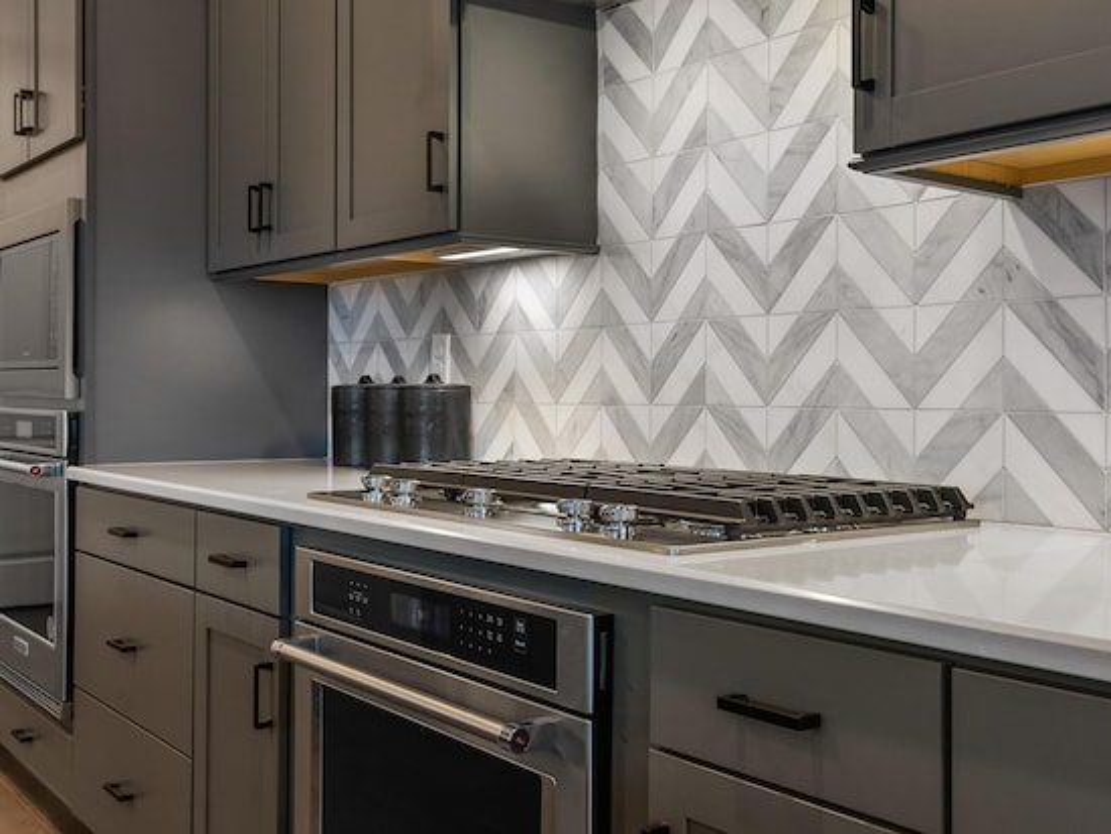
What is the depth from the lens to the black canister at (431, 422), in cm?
275.6
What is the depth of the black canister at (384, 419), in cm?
279.3
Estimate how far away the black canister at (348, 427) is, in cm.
288.1
